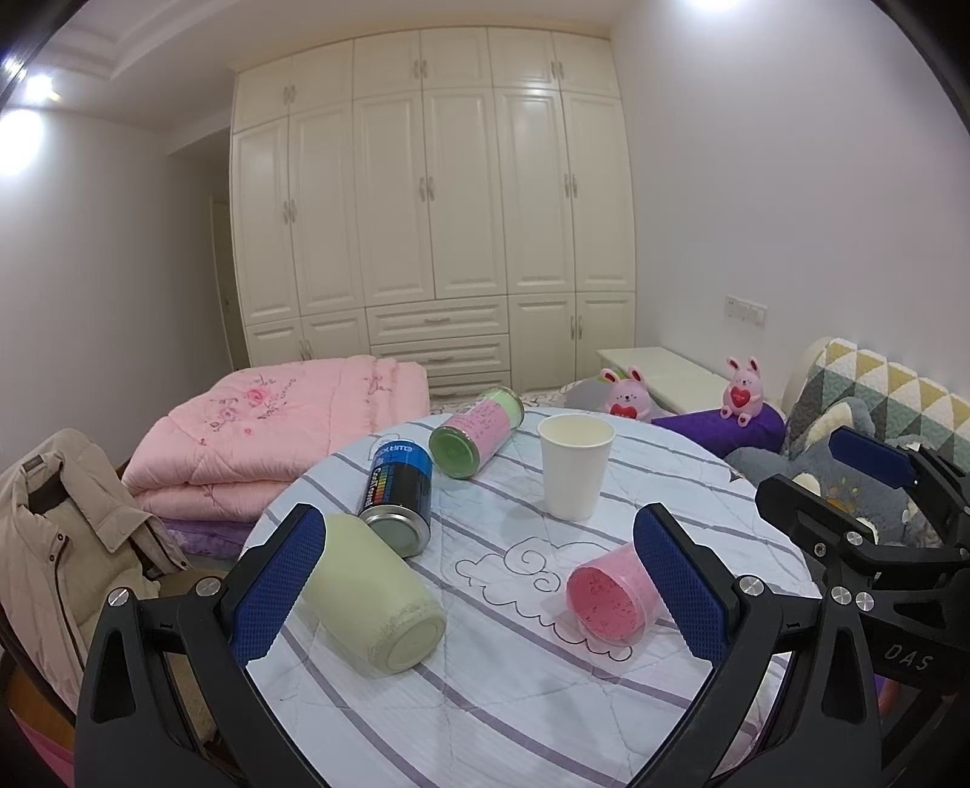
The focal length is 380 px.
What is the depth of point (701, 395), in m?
1.188
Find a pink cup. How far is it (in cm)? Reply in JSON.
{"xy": [611, 594], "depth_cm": 20.1}
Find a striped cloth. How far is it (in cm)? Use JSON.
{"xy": [516, 699], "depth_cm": 17.4}
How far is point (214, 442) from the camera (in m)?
0.815
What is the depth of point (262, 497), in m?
0.813
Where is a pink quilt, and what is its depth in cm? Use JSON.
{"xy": [227, 450], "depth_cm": 79.7}
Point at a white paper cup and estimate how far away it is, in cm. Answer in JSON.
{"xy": [570, 466], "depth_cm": 31.2}
